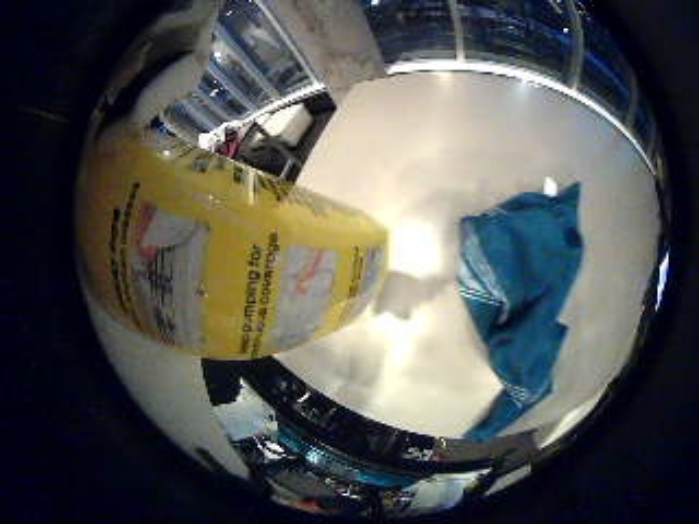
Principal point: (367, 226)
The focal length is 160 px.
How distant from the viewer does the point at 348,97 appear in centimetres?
52.9

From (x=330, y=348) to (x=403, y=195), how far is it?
0.32 meters

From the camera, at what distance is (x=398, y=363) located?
0.670 ft

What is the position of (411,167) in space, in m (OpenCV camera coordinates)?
(0.083, -0.108, 0.327)

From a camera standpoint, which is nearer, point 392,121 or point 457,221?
point 457,221

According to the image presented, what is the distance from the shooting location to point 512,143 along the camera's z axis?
26.5 centimetres

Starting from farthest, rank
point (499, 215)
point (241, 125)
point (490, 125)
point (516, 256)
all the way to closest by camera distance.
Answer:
1. point (241, 125)
2. point (490, 125)
3. point (499, 215)
4. point (516, 256)

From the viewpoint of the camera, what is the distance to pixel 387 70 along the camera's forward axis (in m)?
1.18

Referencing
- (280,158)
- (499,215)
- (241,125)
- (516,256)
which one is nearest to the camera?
(516,256)

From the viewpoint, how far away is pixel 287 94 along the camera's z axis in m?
1.96

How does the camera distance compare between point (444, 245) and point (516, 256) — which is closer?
point (516, 256)

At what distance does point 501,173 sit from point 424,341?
32.5cm

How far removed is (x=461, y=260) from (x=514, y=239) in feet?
0.25

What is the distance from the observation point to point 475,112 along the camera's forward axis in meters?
0.32

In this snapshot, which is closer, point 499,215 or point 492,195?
point 499,215

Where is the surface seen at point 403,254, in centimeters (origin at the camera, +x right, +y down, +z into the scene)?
(5.3, 6.0, 27.3)

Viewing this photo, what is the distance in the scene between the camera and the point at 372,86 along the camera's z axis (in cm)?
51.1

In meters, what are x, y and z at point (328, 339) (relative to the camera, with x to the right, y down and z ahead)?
(-0.079, 0.222, 0.253)

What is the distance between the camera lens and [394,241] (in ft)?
0.94

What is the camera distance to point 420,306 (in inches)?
9.12

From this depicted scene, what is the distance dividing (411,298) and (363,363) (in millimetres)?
144

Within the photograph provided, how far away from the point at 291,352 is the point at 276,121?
214.6cm

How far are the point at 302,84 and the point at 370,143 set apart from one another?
2465 mm
